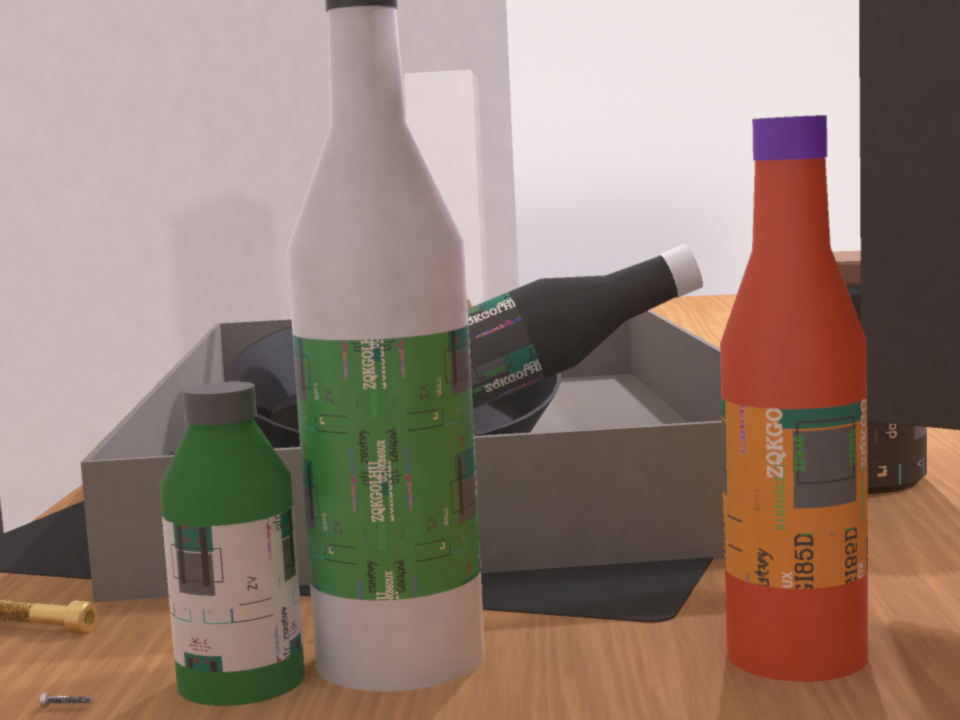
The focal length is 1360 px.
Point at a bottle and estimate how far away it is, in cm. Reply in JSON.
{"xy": [383, 386], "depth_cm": 55.5}
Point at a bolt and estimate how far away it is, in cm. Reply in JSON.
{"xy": [63, 700], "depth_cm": 57.4}
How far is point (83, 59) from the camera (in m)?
3.718
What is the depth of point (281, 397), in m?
1.027
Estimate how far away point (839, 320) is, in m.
0.549
